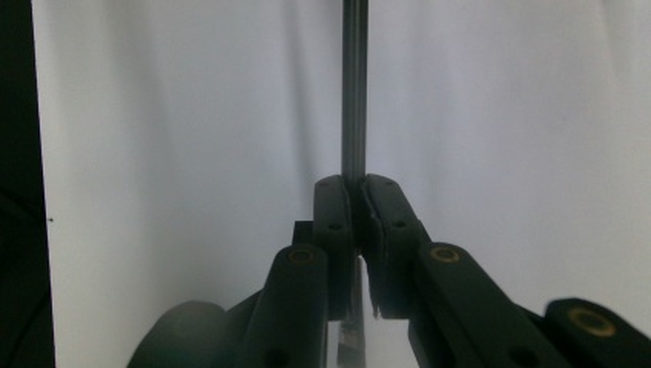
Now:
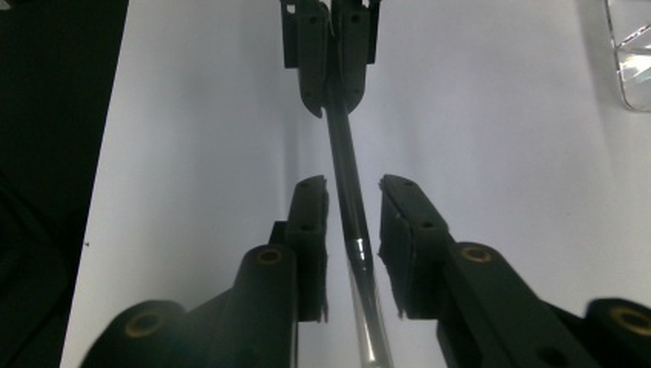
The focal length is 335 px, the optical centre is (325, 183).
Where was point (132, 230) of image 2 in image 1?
[99, 199]
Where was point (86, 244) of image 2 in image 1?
[50, 220]
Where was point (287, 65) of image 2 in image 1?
moved
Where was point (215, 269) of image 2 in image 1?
[195, 227]
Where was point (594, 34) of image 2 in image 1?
out of view
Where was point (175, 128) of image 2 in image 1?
[121, 78]
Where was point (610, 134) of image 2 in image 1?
[615, 20]
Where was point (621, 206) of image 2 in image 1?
[624, 103]
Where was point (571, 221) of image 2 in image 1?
[571, 127]
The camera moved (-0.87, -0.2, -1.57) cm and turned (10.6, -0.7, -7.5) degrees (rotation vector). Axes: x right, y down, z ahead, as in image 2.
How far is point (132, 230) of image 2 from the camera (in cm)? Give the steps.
Same point in image 1: (99, 199)
Lens distortion: small
Corrected for the turn = (99, 199) rotated by (-10.6, 0.7, 7.5) degrees = (97, 232)
Disparity in x = 97 − 132 = -35 px
Pixels from centre = 97 − 325 = -228 px
Depth = (focal length × move right − pixels from centre × move ahead) / disparity = (335 × (-0.87) − (-228) × (-1.57)) / (-35) = (-291.45 − 357.96) / (-35) = -649.41 / (-35) = 18.6 cm
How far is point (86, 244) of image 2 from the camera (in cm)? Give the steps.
Same point in image 1: (50, 220)
Lens distortion: small
Corrected for the turn = (50, 220) rotated by (-10.6, 0.7, 7.5) degrees = (43, 246)
Disparity in x = 43 − 86 = -43 px
Pixels from centre = 43 − 325 = -282 px
Depth = (focal length × move right − pixels from centre × move ahead) / disparity = (335 × (-0.87) − (-282) × (-1.57)) / (-43) = (-291.45 − 442.74) / (-43) = -734.19 / (-43) = 17.1 cm
